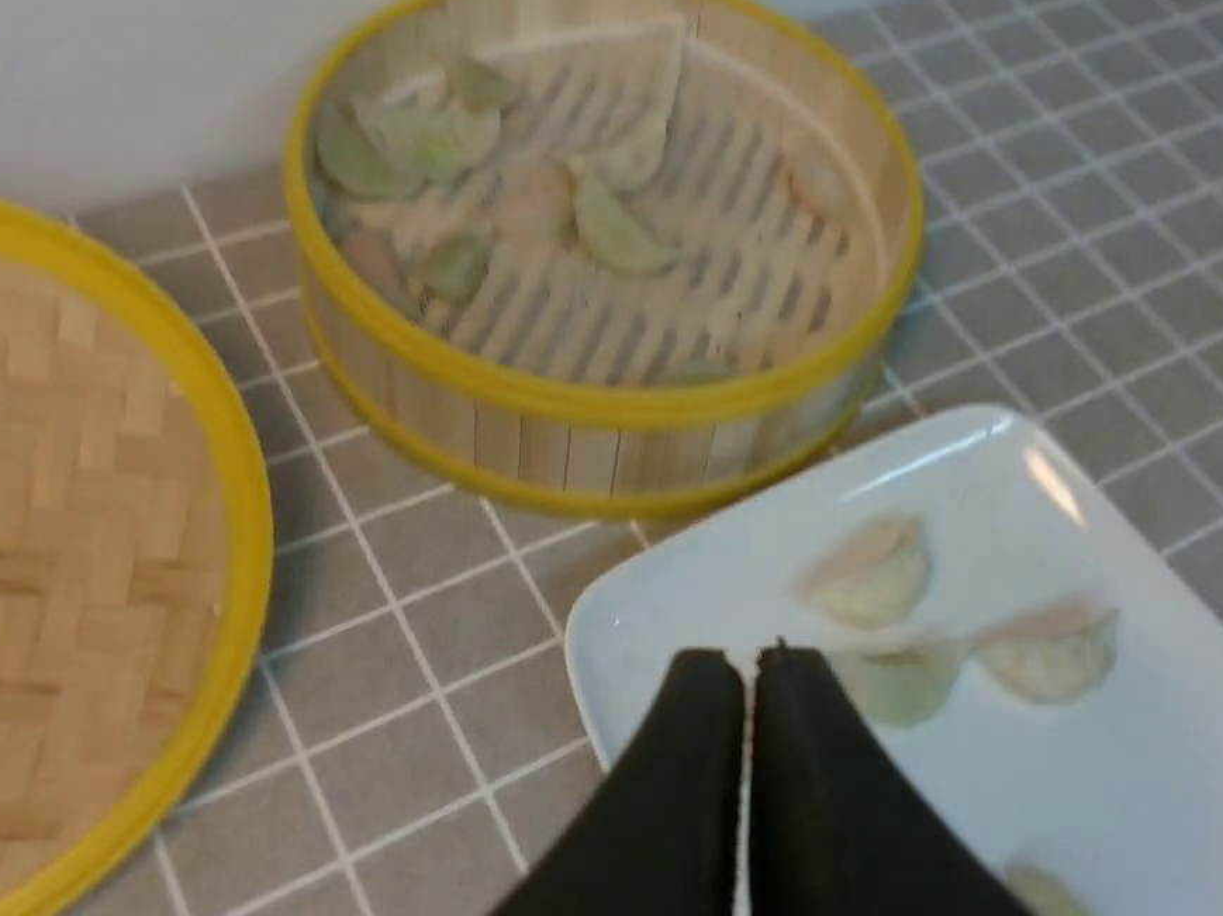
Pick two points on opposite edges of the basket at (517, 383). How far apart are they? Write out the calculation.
Actual size ≈ 24.4 cm
Opposite edges: (297, 239), (921, 239)
Apparent size = 921 − 297 = 624 px
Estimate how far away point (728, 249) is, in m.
0.554
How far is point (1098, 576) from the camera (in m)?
0.506
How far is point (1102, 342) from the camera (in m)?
0.615
